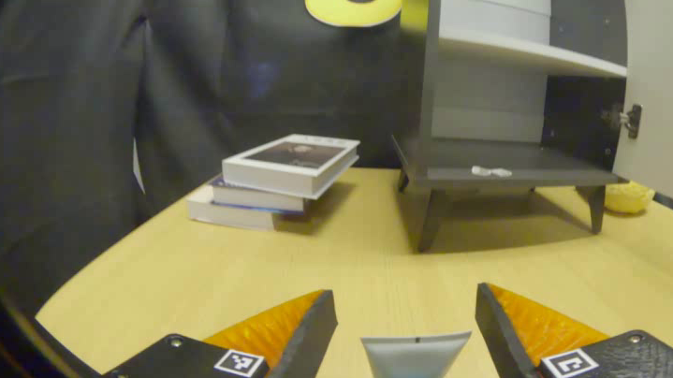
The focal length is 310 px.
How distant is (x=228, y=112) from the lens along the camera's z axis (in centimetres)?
37.6

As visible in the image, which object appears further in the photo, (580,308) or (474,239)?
(474,239)

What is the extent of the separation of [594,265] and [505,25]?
27.9cm

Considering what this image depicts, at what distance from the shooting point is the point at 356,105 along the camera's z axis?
0.363m

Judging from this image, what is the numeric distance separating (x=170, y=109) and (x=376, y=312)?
399mm

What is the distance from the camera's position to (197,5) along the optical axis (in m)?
0.327

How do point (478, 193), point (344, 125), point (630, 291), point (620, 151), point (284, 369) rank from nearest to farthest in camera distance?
1. point (284, 369)
2. point (630, 291)
3. point (620, 151)
4. point (478, 193)
5. point (344, 125)

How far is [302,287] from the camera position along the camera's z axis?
0.169 metres

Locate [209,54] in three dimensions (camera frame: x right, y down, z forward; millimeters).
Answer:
(-188, -197, 350)

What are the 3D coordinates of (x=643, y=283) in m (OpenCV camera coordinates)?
(0.201, 0.088, 0.114)

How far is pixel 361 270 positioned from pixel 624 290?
180mm

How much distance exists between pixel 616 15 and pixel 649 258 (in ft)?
0.783

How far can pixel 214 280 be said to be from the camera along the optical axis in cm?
16.9

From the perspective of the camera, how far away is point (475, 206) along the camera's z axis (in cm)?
25.8

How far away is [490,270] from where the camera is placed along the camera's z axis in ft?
0.558

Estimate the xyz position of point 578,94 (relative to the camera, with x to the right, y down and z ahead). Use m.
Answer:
(0.220, -0.095, 0.195)

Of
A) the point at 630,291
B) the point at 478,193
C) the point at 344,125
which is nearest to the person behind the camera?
the point at 630,291

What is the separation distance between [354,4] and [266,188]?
29.5cm

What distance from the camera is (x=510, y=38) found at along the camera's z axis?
0.133 metres

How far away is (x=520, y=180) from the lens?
0.162 meters

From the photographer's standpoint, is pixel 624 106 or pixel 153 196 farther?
pixel 153 196

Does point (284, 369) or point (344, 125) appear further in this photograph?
point (344, 125)

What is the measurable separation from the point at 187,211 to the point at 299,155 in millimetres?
121
